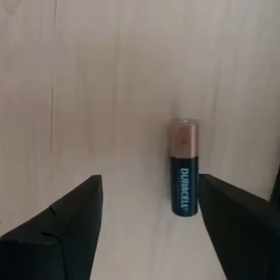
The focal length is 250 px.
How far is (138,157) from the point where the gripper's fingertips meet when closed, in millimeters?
24

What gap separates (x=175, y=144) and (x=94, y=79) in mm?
49

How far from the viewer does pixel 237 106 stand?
0.129 meters

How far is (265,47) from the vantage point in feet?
0.403

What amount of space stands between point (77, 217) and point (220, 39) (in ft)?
0.330

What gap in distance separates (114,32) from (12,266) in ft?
0.333

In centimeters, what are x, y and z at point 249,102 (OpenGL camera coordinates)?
(5.4, 1.9, -12.9)

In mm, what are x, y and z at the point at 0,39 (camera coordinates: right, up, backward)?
(-61, 44, -107)

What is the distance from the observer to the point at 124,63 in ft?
0.383

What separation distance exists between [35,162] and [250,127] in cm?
11.1

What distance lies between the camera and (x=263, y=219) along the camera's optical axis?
6.9 cm

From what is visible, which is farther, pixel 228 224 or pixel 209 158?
pixel 209 158

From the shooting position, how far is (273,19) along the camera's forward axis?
120 millimetres

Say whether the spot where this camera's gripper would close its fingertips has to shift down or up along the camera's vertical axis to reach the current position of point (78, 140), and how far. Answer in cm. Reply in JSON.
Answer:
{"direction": "up", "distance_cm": 1.9}

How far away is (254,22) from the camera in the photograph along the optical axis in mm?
119

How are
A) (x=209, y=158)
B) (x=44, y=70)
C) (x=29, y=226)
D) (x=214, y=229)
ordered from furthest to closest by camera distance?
(x=209, y=158) > (x=44, y=70) > (x=214, y=229) > (x=29, y=226)

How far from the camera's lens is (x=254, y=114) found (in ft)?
0.431

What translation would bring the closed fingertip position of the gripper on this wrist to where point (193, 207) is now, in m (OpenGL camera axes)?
(0.022, -0.014, -0.016)

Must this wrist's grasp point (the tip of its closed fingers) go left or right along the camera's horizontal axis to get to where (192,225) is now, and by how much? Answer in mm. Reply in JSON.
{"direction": "right", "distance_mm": 25}

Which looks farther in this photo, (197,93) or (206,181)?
(197,93)

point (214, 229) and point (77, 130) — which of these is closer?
point (214, 229)

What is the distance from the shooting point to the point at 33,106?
0.117 m

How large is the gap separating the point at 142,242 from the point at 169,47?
0.345ft

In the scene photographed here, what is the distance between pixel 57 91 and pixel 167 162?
0.065 m

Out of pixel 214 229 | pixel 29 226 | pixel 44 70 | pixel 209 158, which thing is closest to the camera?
pixel 29 226

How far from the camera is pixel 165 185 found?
5.37 inches

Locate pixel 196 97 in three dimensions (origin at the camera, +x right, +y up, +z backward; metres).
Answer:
(0.027, 0.021, -0.125)
